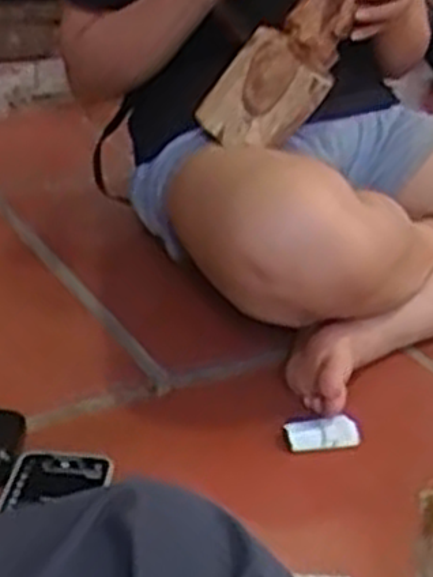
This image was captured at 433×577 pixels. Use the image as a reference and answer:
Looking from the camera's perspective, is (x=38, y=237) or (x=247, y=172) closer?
(x=247, y=172)

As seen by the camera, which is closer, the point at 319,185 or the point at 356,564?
the point at 356,564

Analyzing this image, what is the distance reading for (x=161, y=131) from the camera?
1.11 metres

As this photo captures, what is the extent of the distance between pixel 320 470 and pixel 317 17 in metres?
0.43

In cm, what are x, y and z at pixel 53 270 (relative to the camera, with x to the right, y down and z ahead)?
(-18.7, -2.1, 116.3)

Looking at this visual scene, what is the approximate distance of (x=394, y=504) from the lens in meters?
0.81

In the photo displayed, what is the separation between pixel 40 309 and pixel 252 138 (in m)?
0.30

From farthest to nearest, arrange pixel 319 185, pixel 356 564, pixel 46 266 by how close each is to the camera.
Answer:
pixel 46 266
pixel 319 185
pixel 356 564

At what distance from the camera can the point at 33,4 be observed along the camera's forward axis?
5.058ft

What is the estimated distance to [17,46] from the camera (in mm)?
1529

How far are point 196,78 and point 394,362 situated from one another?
1.142 ft

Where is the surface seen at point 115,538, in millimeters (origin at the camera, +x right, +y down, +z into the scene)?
(-43, 105, 424)

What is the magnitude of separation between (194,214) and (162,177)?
0.10m

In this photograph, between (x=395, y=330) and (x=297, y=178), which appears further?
(x=395, y=330)

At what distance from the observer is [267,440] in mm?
880

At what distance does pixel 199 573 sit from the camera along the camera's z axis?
0.42 meters

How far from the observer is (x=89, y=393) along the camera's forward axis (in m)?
0.94

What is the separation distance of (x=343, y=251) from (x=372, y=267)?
2.9 cm

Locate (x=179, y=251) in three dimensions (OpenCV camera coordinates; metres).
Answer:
(-0.040, -0.039, 1.084)

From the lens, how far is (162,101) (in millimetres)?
1096

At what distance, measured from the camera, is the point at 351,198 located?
849 mm

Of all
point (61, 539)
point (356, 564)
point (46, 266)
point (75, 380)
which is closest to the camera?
point (61, 539)

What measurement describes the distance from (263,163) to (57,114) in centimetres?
75.6
